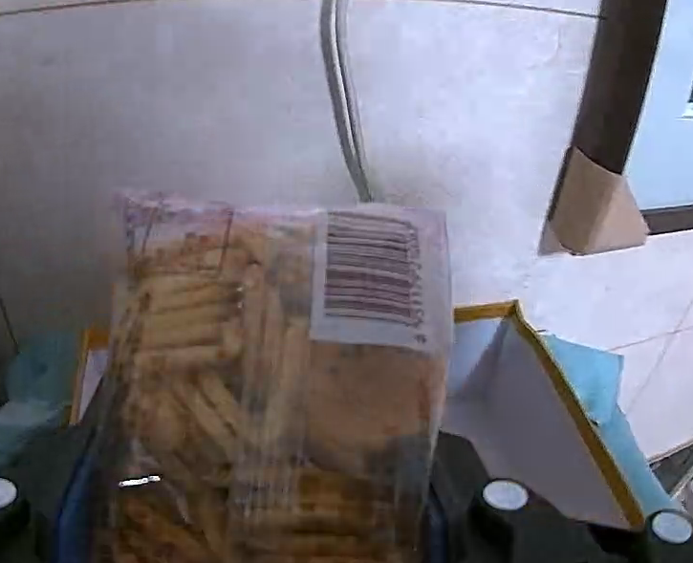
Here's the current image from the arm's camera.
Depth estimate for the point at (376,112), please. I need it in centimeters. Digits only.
39.5
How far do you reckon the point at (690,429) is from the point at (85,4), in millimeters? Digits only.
1225
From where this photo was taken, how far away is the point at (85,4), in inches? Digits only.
11.4
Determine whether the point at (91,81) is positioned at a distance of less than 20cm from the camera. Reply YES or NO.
NO
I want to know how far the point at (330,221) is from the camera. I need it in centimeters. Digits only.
10.6
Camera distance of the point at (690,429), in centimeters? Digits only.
102.6
